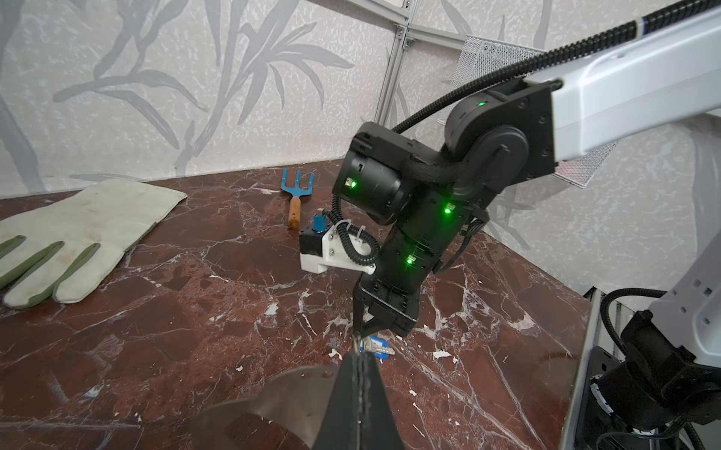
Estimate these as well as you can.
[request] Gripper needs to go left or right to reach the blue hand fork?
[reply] left
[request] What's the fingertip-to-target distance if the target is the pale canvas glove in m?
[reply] 0.445 m
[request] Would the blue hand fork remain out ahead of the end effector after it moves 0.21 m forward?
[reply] yes
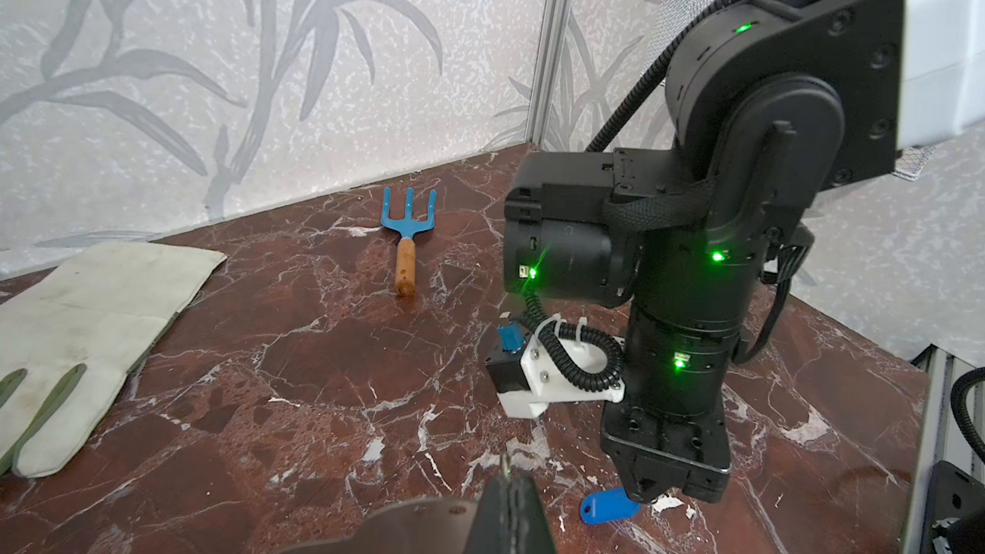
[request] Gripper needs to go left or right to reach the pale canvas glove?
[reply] left
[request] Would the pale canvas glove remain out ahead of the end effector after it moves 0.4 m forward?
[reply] no
